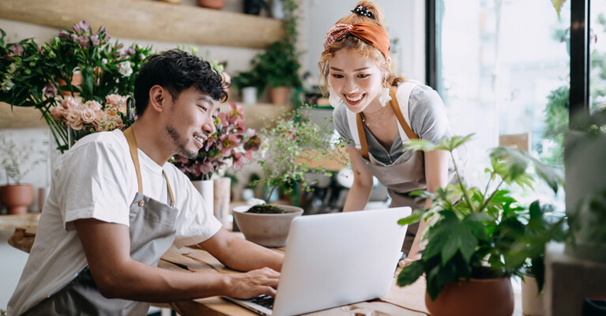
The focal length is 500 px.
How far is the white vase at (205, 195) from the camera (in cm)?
187.3
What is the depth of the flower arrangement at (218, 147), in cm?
187.6
